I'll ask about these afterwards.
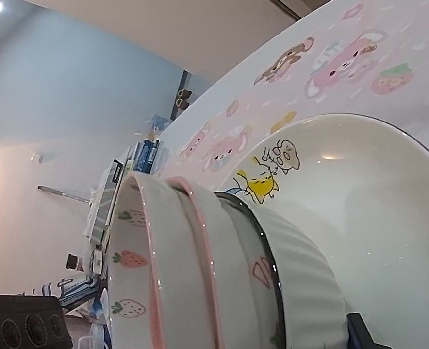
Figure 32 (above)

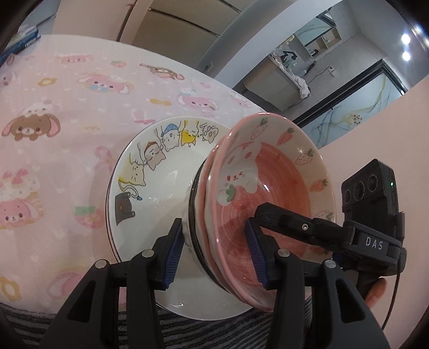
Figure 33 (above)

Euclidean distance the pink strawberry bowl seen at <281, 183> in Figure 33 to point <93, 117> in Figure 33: 0.225 metres
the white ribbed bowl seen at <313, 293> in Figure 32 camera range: 0.082 metres
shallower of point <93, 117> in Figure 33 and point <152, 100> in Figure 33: Point <93, 117> in Figure 33
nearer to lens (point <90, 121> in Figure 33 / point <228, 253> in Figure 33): Point <228, 253> in Figure 33
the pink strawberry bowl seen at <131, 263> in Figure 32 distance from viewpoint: 0.150 metres
